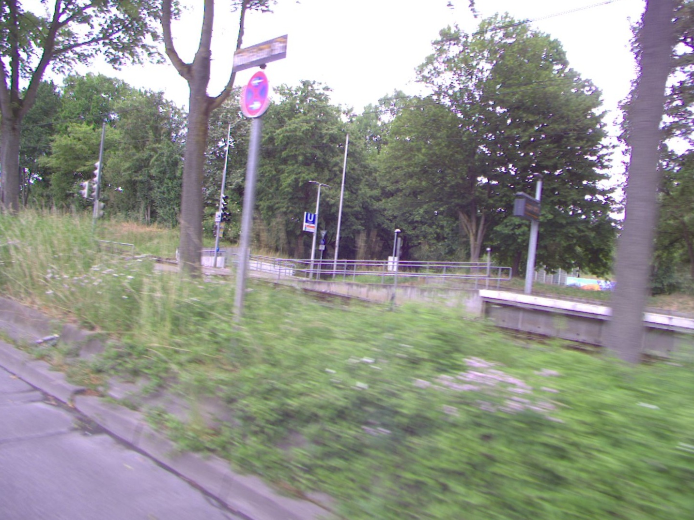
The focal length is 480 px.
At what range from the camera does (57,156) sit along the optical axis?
44.5 meters

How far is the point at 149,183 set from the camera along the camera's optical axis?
35.7 metres

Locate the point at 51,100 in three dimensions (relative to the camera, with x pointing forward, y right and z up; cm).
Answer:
(5122, -3023, 1575)

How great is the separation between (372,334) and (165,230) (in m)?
32.9

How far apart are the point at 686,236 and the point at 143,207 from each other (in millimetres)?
35076

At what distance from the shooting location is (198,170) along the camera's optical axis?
7647 millimetres

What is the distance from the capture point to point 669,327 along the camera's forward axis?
1221 centimetres

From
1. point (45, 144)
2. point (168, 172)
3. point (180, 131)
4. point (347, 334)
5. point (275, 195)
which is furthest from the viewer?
point (45, 144)

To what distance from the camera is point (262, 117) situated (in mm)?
4407

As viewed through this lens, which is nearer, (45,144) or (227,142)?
(227,142)

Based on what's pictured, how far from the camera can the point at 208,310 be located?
5.12 metres

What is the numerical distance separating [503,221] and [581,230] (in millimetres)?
4409

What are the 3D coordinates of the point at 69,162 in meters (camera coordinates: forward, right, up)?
(44.54, -24.70, 8.42)

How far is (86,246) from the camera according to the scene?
8.44 m

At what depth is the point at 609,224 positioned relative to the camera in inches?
795

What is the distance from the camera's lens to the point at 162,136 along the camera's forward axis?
3682 centimetres

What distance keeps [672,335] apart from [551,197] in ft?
36.6

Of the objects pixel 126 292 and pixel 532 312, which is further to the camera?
pixel 532 312

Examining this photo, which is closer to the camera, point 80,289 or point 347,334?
point 347,334

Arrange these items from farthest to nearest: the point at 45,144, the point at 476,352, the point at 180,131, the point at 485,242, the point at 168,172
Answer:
the point at 45,144, the point at 180,131, the point at 168,172, the point at 485,242, the point at 476,352

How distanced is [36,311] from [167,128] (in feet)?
113

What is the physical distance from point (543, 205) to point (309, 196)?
59.2 ft

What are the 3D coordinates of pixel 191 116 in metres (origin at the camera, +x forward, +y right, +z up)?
(7.68, -2.43, 2.16)
